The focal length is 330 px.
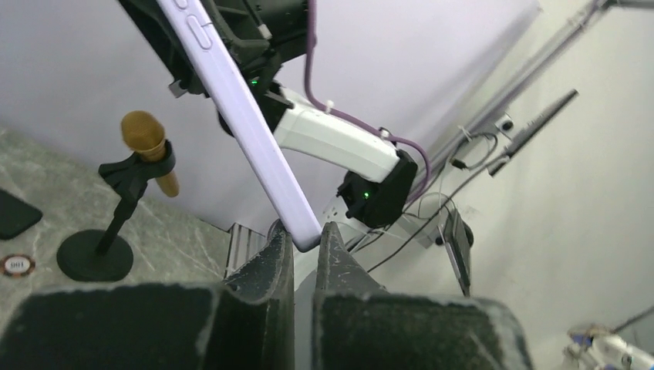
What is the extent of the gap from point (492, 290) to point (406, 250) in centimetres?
60.5

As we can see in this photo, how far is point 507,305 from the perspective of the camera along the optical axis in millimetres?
1558

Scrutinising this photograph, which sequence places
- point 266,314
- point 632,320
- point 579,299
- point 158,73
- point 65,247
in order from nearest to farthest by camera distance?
point 266,314
point 65,247
point 158,73
point 579,299
point 632,320

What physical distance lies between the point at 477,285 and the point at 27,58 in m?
1.594

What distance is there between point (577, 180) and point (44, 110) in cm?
157.5

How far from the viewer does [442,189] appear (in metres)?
0.888

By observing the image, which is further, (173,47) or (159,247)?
(159,247)

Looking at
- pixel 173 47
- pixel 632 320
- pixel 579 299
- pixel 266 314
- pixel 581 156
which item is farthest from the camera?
pixel 632 320

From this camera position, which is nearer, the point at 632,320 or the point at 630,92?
the point at 630,92

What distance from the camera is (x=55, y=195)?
59.8cm

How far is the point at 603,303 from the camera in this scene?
1.700 meters

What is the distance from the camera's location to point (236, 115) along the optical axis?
116 mm

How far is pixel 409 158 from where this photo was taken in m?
0.458

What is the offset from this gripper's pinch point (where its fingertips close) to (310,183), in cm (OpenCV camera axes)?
(-3.3, -2.8, 68.9)

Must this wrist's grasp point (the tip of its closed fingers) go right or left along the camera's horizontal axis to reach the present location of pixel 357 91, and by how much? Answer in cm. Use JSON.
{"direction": "right", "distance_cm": 7.7}

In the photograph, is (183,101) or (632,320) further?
(632,320)

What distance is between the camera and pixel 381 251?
96.7 centimetres

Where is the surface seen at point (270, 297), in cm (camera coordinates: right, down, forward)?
(-1.1, 2.2, 6.5)

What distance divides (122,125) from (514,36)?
0.846 meters

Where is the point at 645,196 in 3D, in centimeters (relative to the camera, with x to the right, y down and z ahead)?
(125.9, 3.9, 129.7)

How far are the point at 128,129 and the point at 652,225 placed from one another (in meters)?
1.923

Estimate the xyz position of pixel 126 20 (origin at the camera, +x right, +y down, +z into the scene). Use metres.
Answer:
(-0.364, -0.304, 0.599)

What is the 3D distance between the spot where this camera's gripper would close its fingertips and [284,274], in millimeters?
63

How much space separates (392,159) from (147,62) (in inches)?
20.40

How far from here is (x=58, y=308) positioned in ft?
0.106

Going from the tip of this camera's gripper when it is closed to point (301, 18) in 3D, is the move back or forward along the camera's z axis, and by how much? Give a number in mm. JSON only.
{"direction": "forward", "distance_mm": 150}

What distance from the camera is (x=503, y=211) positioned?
121.2 centimetres
